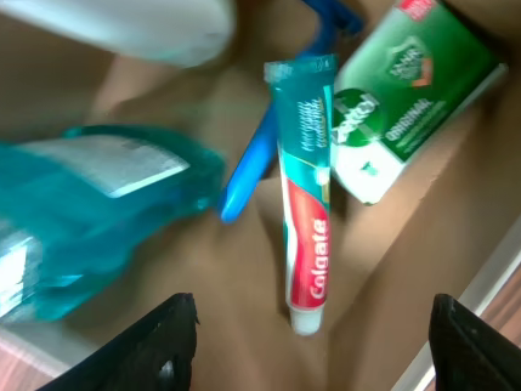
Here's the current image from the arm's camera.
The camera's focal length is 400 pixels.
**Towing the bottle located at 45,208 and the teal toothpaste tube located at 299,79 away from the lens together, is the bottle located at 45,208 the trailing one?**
yes

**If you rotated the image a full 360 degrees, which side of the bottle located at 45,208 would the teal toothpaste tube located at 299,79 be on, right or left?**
right

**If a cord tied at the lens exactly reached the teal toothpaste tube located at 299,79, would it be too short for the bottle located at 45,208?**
no

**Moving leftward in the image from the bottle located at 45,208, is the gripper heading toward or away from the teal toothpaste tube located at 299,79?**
away from

